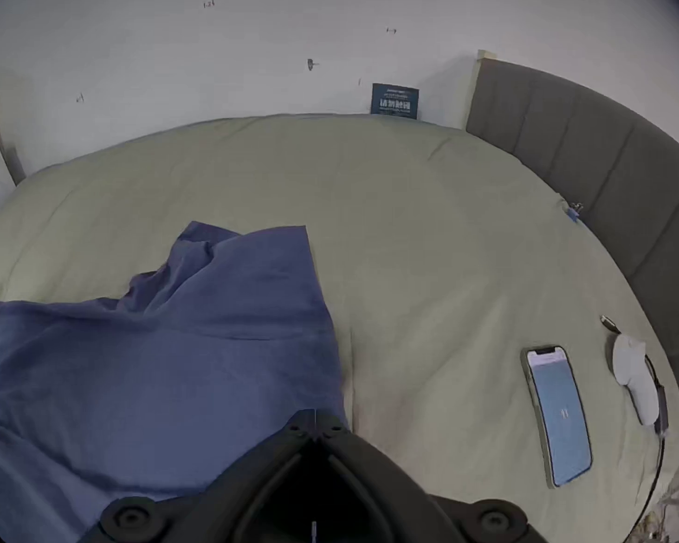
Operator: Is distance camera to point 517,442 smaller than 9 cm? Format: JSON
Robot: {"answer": false}
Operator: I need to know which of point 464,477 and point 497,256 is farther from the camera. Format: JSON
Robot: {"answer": "point 497,256"}
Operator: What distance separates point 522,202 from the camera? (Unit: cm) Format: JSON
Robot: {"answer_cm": 40.8}
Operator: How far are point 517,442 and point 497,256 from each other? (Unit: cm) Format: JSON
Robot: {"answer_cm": 22.5}
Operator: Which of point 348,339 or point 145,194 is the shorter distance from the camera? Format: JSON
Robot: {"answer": "point 348,339"}
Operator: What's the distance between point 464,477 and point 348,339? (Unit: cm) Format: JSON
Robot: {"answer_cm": 15.0}
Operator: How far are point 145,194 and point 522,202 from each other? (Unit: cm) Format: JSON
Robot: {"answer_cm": 68.3}
